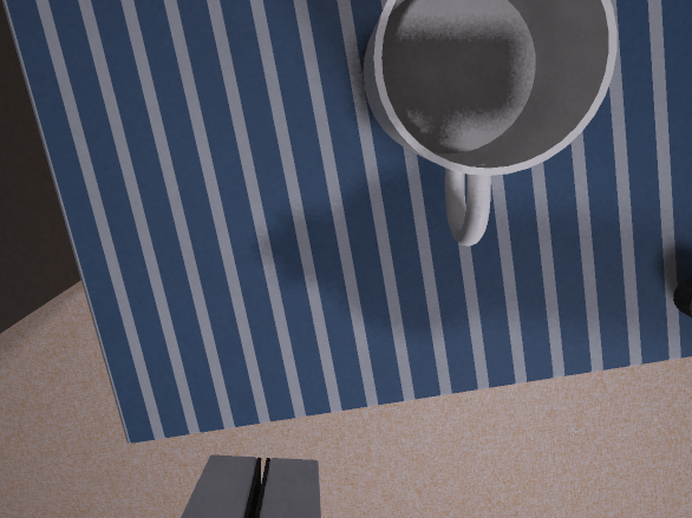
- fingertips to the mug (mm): 270
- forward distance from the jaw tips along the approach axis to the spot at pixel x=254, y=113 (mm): 241
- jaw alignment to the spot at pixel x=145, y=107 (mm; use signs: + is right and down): [-90, -75]
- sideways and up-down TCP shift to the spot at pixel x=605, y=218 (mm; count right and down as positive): [162, -15]
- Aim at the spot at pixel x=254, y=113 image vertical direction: up
